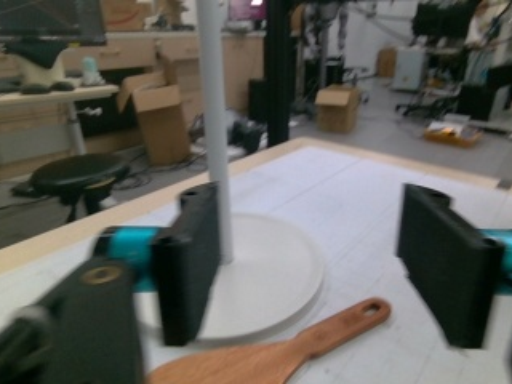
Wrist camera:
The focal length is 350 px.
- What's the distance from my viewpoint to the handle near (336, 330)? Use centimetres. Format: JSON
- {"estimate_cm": 28.6}
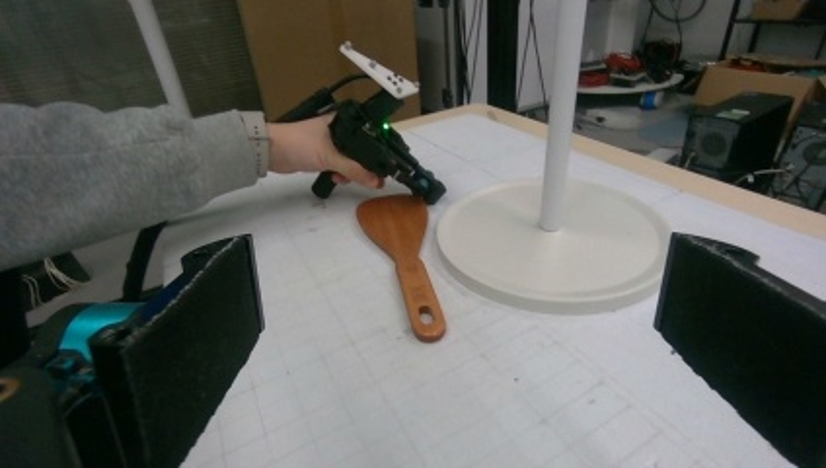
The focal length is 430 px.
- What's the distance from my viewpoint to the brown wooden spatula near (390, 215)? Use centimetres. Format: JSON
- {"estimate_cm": 44.7}
